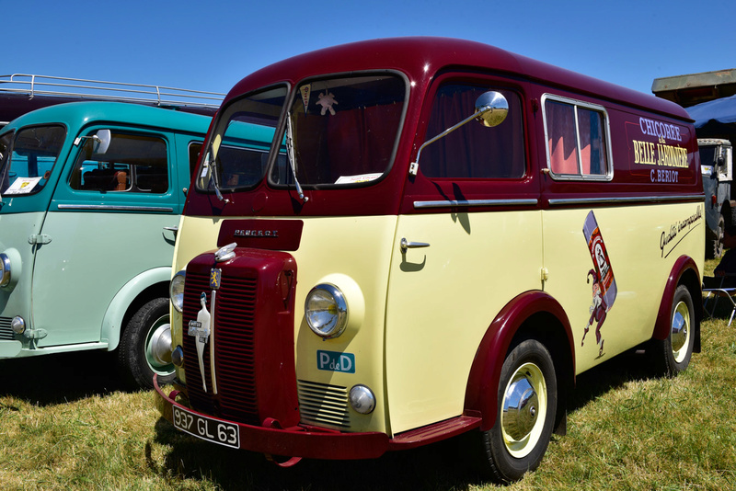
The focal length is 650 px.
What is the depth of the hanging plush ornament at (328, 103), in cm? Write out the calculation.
Opposite edges: (323, 92), (323, 115)
Actual span: about 12.5 cm
Apparent span = 115 - 92 = 23 px
Depth = focal length * actual span / apparent span = 650 * 12.5 / 23 = 353.3 cm
